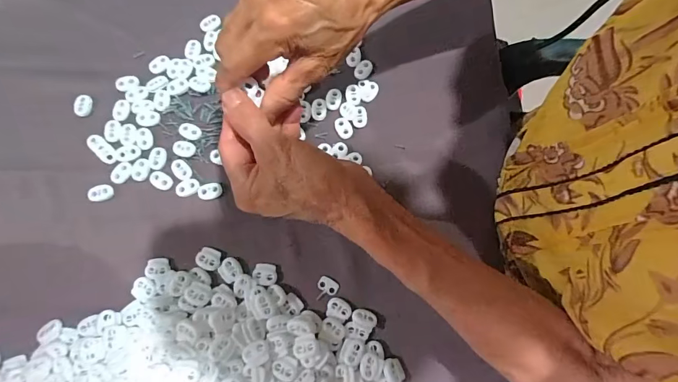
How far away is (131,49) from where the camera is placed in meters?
0.399

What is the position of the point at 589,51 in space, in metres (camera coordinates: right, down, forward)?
(0.174, -0.097, 0.262)

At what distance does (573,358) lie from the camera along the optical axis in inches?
9.16

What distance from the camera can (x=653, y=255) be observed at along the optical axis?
201 mm

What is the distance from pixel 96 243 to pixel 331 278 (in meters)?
0.219

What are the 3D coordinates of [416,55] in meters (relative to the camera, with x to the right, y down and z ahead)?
(0.083, -0.145, 0.407)

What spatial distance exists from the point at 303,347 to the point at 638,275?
0.238 m

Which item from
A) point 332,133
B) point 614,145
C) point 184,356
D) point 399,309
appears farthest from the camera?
point 332,133

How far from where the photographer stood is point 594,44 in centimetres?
25.7

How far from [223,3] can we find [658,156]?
1.397ft

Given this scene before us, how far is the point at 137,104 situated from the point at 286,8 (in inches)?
9.15

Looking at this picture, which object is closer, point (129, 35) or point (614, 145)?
point (614, 145)

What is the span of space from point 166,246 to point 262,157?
7.08 inches

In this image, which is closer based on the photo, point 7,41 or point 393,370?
point 393,370

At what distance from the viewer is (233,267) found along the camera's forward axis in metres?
0.344

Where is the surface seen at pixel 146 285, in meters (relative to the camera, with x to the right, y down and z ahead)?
(-0.172, 0.084, 0.341)

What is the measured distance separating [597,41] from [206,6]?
1.242 feet

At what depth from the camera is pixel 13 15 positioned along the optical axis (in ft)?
1.333

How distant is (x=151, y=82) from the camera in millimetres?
386

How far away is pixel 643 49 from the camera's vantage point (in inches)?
8.87

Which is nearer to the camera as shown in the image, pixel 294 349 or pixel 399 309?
pixel 294 349

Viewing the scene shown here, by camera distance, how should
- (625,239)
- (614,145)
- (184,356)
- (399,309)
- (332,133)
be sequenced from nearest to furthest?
(625,239), (614,145), (184,356), (399,309), (332,133)

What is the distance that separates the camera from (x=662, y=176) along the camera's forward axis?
206 mm
